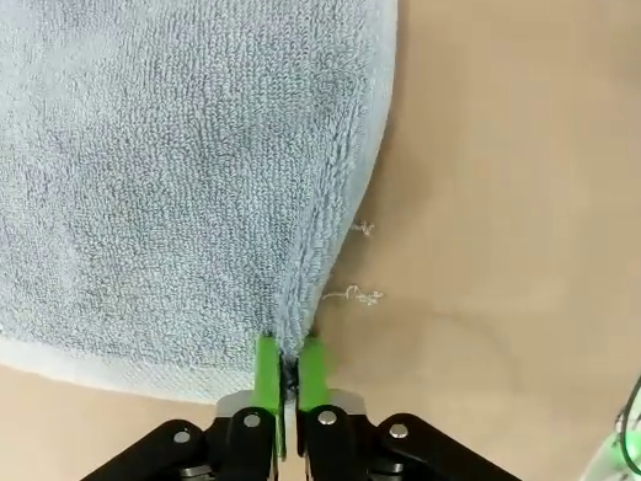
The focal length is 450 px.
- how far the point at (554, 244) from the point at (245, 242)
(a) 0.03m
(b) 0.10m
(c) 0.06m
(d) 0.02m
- b
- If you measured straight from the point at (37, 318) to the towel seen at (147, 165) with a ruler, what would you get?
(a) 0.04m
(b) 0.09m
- b
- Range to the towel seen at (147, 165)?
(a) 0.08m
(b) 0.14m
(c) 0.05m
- b
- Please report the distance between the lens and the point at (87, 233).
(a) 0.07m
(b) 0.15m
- b
